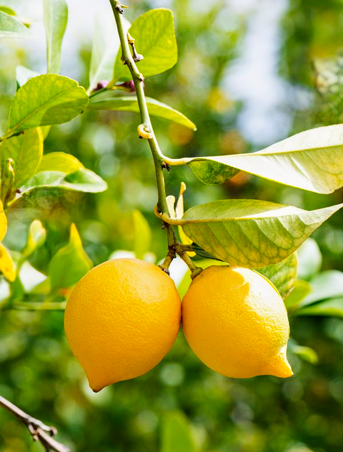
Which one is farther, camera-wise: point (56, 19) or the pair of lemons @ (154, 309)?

point (56, 19)

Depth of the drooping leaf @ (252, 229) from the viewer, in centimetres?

about 48 centimetres

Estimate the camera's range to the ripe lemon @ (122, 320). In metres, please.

about 0.50 metres

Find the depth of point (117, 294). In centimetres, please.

about 50 centimetres

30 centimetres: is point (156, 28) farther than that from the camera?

yes

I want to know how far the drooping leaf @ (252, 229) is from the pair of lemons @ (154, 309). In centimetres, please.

about 8 centimetres

